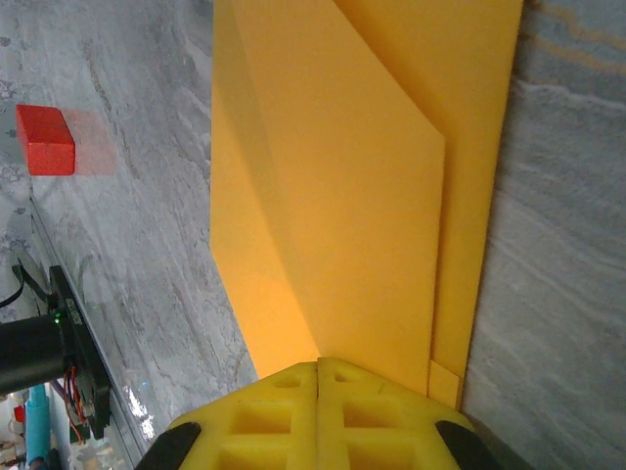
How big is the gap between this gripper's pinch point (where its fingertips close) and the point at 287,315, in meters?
0.019

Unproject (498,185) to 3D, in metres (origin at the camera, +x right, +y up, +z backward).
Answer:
(0.030, 0.008, -0.061)

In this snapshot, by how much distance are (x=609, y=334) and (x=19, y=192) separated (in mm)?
689

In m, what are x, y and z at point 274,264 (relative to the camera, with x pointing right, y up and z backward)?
(-0.011, -0.008, -0.105)

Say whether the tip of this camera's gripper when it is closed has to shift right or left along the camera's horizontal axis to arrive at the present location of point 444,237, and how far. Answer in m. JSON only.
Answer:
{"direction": "right", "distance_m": 0.022}

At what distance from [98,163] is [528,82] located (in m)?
0.259

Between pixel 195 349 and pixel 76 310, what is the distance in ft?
0.883

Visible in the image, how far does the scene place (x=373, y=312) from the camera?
8.0 cm

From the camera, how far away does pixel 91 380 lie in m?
0.308

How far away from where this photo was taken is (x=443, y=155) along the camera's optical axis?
0.064 m

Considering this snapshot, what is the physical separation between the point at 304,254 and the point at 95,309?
28.1 centimetres

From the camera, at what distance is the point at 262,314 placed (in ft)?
0.375

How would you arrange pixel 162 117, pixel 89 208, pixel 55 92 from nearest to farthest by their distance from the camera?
1. pixel 162 117
2. pixel 89 208
3. pixel 55 92

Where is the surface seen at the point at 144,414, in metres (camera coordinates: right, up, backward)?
(-0.105, -0.111, -0.235)

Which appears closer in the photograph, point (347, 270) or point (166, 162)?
point (347, 270)

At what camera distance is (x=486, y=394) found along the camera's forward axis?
67mm

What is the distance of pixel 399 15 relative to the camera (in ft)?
0.219

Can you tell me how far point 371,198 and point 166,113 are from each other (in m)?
0.116

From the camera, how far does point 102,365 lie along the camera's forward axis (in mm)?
311

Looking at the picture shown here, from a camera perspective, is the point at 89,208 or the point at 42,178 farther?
the point at 42,178

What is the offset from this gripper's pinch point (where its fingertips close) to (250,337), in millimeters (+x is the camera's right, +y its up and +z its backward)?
(-21, 3, -29)

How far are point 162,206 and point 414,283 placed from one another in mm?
134

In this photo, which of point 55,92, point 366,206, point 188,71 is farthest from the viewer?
point 55,92

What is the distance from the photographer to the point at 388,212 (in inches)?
2.88

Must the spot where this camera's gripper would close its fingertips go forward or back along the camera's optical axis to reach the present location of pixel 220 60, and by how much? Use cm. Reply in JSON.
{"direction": "forward", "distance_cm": 2.0}

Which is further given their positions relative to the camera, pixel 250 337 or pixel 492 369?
pixel 250 337

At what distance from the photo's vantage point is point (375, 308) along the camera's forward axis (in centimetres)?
7.9
